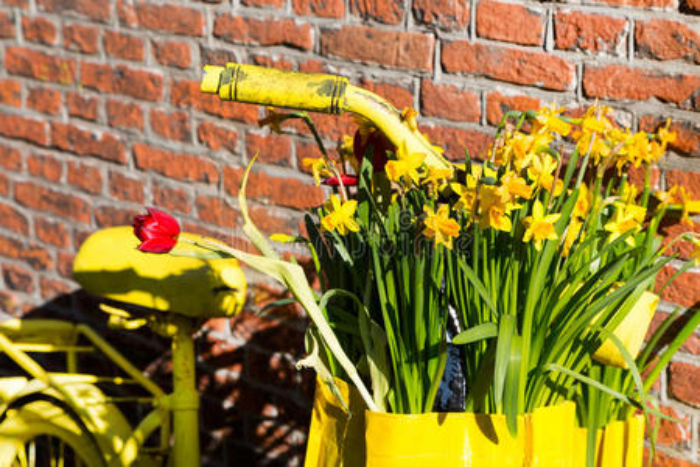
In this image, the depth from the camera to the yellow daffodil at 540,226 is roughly 58.0 inches.
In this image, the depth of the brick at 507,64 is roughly 76.4 inches.
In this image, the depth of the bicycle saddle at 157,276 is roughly 81.4 inches.
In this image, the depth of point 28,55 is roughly 103.7 inches.
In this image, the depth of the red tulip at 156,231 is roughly 59.2 inches.
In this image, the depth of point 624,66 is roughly 72.3 inches.
